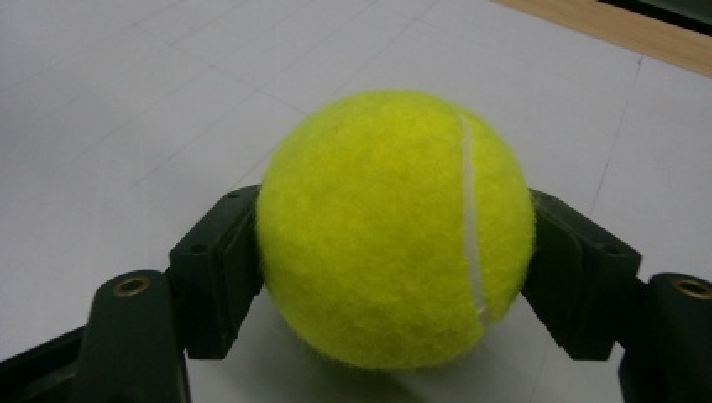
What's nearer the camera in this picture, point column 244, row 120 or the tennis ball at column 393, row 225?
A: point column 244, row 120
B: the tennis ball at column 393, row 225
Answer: B
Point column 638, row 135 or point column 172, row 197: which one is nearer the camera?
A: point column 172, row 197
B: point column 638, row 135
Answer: A
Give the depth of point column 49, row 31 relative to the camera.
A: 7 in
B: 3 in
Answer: A
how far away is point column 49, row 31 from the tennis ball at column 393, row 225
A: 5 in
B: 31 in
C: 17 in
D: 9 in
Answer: D
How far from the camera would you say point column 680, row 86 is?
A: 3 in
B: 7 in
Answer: B
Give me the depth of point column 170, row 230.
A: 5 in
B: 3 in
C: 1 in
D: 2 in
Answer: A
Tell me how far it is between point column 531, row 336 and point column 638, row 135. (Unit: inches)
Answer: 5 in
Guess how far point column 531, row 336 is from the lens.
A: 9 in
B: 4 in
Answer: B
